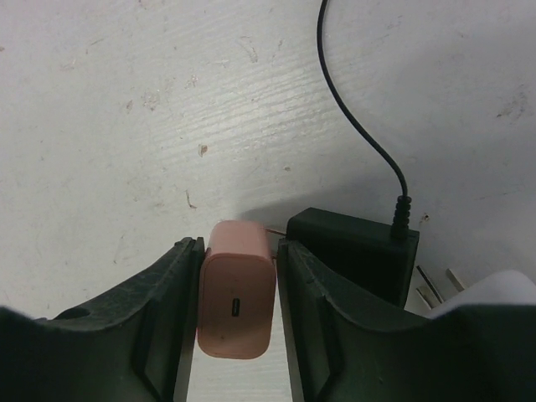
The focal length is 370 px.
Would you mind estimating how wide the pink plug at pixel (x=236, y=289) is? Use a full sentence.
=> The true width of the pink plug at pixel (x=236, y=289) is 2.6 cm.
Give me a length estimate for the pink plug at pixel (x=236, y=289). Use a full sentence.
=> The estimate for the length of the pink plug at pixel (x=236, y=289) is 5.4 cm.
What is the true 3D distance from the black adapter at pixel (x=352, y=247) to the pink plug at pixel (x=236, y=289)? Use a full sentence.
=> Going straight from the black adapter at pixel (x=352, y=247) to the pink plug at pixel (x=236, y=289) covers 4.8 cm.
